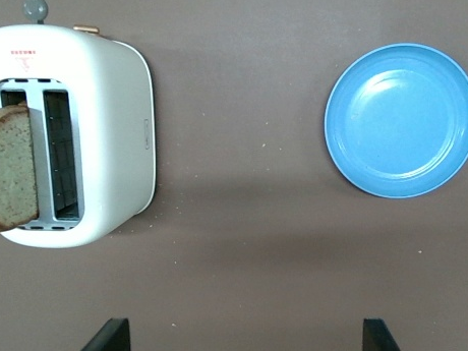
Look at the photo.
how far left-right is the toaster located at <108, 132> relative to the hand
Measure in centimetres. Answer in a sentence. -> Measured left/right from the fingertips, the toaster located at <108, 132> sits 15.5 centimeters to the left.
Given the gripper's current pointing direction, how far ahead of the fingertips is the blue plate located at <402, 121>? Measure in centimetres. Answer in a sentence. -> Along where the gripper points, the separation between its tips and the blue plate located at <402, 121> is 37.1 centimeters.
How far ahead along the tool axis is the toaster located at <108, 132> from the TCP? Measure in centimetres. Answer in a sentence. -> Ignoring sideways offset, the toaster located at <108, 132> is ahead of the fingertips along the gripper's pointing direction by 23.8 centimeters.
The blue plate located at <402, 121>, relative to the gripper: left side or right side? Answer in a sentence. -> The side of the gripper that the blue plate located at <402, 121> is on is the right.
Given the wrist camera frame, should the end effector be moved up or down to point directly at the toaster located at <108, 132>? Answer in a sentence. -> In the camera picture, the jaws need to travel toward the toaster located at <108, 132> by going up.
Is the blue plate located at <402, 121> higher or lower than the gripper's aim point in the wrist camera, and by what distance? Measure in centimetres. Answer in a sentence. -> Viewed through the wrist-mounted camera, the blue plate located at <402, 121> is displaced vertically from the gripper's boresight by 10.4 centimeters up.
